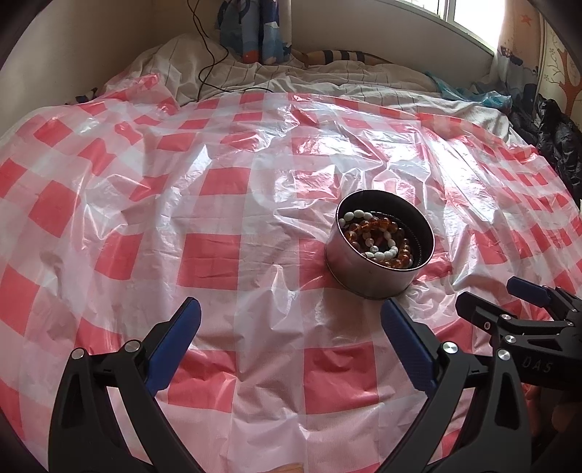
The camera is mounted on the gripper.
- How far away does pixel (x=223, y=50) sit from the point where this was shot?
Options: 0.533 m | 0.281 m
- 0.533 m
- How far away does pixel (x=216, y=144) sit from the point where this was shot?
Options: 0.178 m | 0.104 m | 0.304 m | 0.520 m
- 0.304 m
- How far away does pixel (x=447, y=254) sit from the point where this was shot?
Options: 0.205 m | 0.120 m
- 0.205 m
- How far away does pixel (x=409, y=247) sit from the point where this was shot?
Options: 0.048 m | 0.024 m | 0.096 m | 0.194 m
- 0.194 m
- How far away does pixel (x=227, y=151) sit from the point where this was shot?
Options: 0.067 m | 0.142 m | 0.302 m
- 0.302 m
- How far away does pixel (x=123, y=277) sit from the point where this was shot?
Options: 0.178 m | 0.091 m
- 0.178 m
